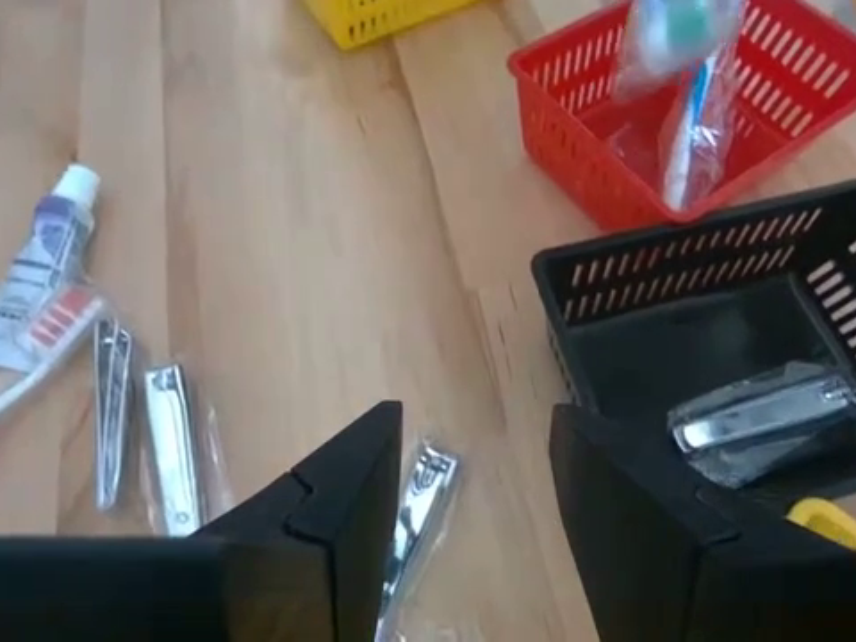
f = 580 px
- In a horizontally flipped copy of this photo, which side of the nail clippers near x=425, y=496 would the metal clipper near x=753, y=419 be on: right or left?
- Left
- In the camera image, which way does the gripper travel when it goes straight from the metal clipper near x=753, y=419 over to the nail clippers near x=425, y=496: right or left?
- Left
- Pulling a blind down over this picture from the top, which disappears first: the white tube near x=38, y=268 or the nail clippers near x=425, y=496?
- The white tube
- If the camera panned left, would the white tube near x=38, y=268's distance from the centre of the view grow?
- No
